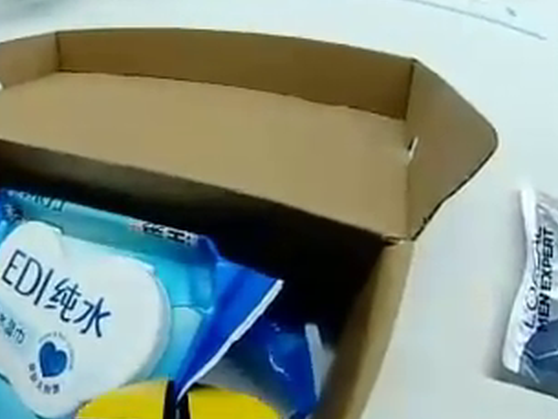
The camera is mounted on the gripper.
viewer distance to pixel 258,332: 13.7 cm
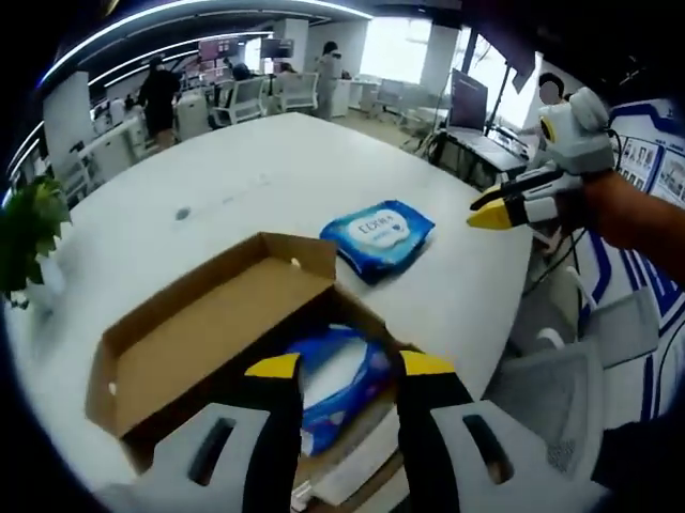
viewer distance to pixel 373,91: 370.9 cm
